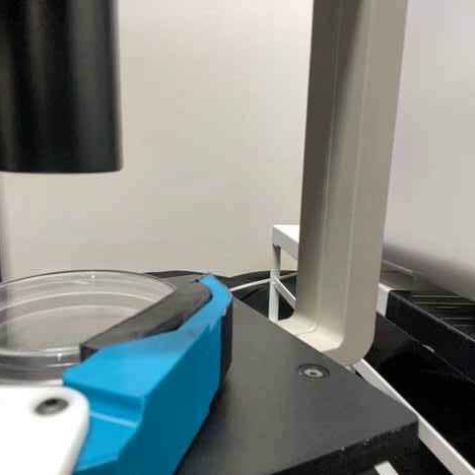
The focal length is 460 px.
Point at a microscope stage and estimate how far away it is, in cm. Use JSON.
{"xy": [290, 416], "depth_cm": 15.2}
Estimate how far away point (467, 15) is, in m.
0.267
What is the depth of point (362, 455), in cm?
14.0
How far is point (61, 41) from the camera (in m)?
0.130
